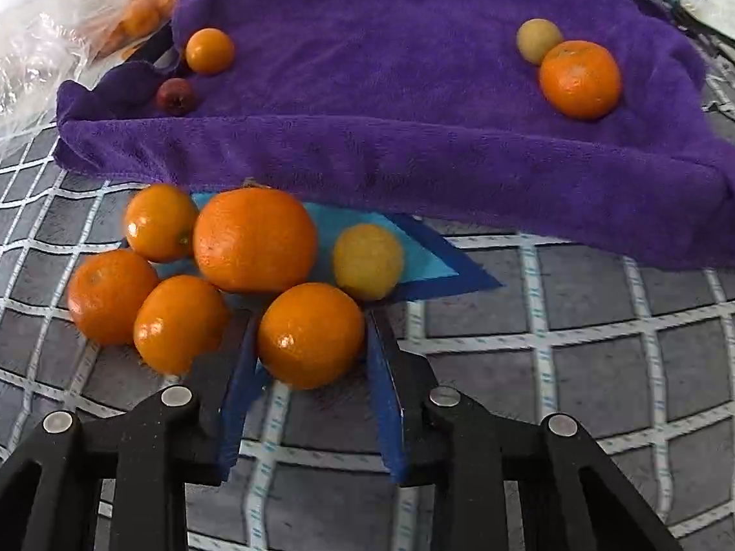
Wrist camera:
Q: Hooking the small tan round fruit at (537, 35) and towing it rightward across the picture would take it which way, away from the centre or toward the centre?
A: away from the centre
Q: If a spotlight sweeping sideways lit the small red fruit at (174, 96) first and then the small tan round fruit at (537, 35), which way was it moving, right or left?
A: right
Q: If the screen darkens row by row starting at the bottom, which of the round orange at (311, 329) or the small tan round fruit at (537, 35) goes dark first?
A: the round orange
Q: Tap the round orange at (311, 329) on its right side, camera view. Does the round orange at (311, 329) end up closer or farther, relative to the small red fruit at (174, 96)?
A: closer
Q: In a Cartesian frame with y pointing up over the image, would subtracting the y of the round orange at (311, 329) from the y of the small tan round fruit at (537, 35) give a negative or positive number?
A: positive
